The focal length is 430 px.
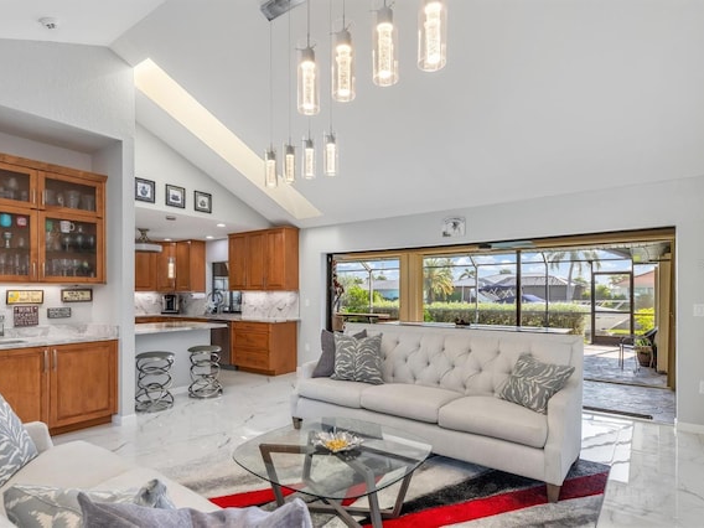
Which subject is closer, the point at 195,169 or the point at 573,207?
the point at 573,207

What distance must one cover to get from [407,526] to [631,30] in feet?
11.4

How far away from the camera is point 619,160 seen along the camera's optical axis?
13.5ft

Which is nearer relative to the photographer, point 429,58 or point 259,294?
point 429,58

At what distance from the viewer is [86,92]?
4088 mm

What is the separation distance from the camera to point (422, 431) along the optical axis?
3.27 meters

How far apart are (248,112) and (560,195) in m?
3.57

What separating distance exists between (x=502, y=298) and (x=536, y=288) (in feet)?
1.66

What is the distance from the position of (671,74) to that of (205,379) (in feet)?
19.2

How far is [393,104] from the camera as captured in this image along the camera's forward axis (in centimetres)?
412

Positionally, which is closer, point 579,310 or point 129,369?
point 129,369

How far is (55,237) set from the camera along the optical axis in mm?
4118

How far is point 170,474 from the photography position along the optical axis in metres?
3.12

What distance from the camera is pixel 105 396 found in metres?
4.21

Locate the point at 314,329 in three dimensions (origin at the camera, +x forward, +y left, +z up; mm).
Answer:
(6945, 614, -1052)

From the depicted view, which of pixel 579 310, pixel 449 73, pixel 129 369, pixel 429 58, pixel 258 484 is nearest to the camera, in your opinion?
pixel 429 58

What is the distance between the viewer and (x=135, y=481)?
184 cm

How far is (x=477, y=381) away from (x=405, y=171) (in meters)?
2.54

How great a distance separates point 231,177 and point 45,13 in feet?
10.4

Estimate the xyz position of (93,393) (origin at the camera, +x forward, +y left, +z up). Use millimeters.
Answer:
(4112, 2496, -1250)

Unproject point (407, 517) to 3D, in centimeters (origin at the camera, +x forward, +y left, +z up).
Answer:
(252, -32, -148)

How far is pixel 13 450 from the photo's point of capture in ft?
6.09

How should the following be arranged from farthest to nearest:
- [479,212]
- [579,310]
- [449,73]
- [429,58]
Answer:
1. [579,310]
2. [479,212]
3. [449,73]
4. [429,58]
